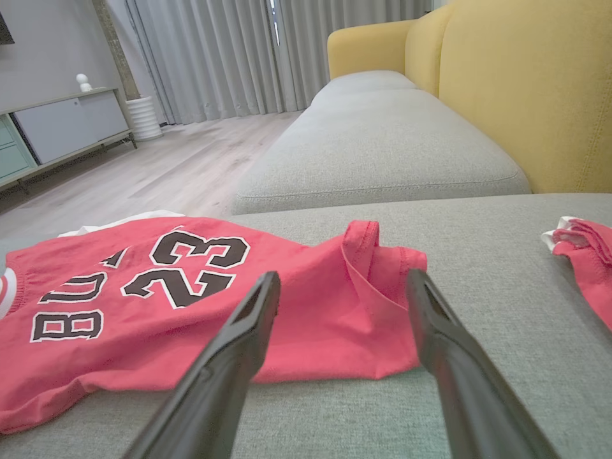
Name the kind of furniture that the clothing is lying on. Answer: A grey upholstered sofa
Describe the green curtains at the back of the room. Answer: The curtains at the back of the room are grey, not green.
What's the depth to the surface at (356, 264)? (Unit: millimeters) No need to be exact. Just the number. Answer: 187
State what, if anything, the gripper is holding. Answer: The gripper isn't visibly holding anything; its jaws are open, with part of a red jersey in view between them.
